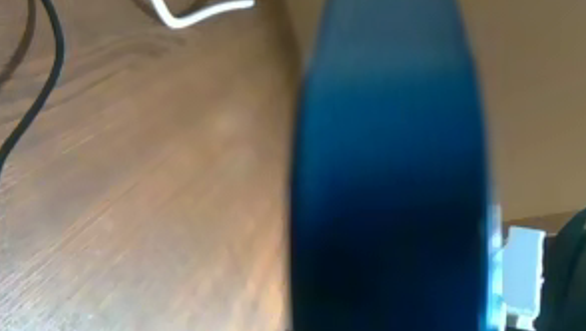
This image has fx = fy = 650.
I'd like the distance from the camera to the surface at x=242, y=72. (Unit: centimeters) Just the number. 70.5
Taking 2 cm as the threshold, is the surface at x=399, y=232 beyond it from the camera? yes
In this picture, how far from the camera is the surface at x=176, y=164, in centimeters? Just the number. 53.4
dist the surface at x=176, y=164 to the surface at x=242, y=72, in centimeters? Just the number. 20.1
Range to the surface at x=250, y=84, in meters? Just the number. 0.723
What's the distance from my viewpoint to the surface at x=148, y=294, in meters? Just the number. 0.459
